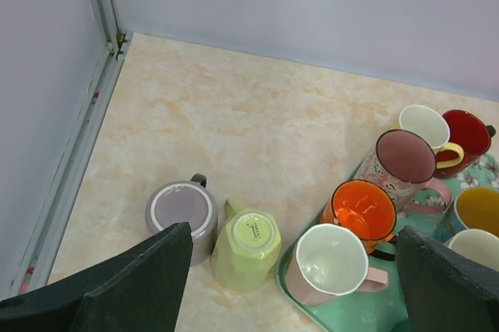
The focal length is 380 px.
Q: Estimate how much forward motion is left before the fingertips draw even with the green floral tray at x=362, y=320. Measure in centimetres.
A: 10.8 centimetres
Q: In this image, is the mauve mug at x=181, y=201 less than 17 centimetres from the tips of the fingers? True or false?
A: false
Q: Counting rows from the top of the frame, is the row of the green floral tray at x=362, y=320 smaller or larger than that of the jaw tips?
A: larger
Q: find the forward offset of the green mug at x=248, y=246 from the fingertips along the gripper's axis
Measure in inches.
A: 5.2 inches
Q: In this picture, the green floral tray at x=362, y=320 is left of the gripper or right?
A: right
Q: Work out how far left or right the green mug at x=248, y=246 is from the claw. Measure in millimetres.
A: 46 millimetres left
